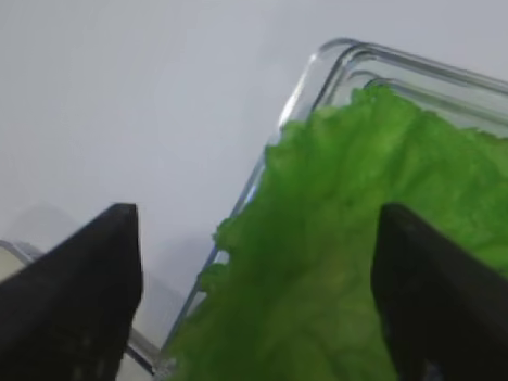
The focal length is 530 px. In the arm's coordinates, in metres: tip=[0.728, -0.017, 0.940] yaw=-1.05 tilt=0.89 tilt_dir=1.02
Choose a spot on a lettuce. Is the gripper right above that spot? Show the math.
Lettuce: pixel (283, 334)
Going straight down, the gripper lands at: (275, 248)
Gap right in the picture ≈ -0.006 m
Gap up in the picture ≈ -0.019 m
Picture right, in the arm's axes = (cos(yaw), sin(yaw)) = (cos(-1.05), sin(-1.05)) = (0.498, -0.867)
Picture up, in the arm's axes = (-sin(yaw), cos(yaw)) = (0.867, 0.498)
Move = gap right × picture right + gap up × picture up = -0.006 × (0.498, -0.867) + (-0.019) × (0.867, 0.498) = (-0.019, -0.004) m
Target = tip + move = (0.728, -0.017) + (-0.019, -0.004) = (0.709, -0.021) m
Distance to move = √((-0.019)² + (-0.004)²) = 0.019 m
Lined up (within 0.02 m)? 0.019 < 0.02, so yes
